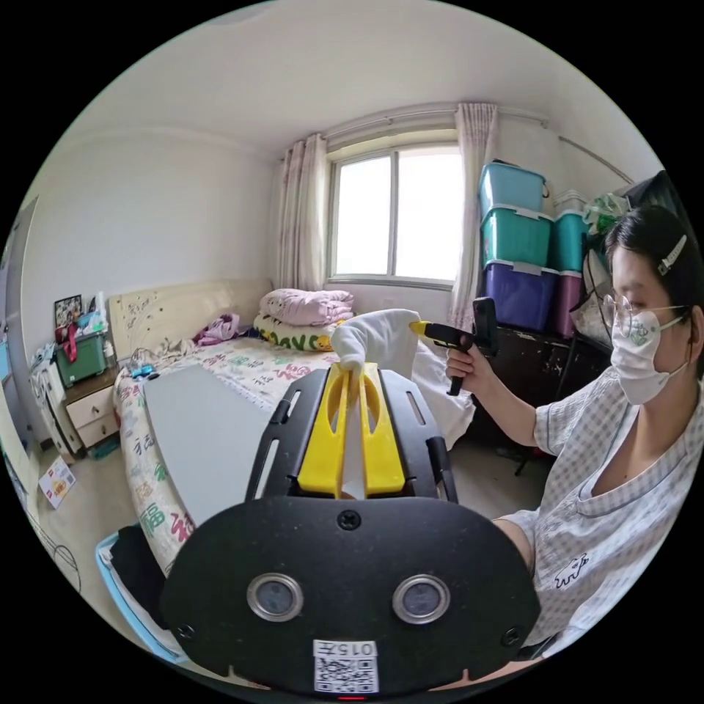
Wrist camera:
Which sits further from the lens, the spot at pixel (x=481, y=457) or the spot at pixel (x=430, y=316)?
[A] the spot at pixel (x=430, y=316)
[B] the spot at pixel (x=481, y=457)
A
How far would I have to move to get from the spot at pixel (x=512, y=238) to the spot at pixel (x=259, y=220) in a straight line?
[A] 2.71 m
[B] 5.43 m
A
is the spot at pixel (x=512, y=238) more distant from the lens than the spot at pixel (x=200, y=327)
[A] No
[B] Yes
A
